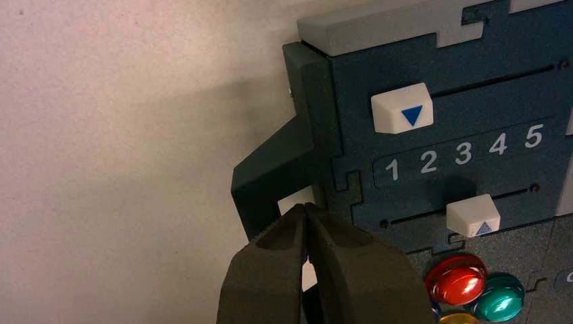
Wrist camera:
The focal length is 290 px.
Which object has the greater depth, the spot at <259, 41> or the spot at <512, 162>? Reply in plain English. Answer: That's the spot at <259, 41>.
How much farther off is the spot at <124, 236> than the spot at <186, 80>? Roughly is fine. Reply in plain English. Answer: 2 inches, approximately.
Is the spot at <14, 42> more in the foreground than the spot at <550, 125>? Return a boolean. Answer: False
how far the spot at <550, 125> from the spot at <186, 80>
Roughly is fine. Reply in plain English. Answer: About 7 inches apart.
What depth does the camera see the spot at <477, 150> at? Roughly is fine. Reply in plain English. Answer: About 5 inches from the camera.
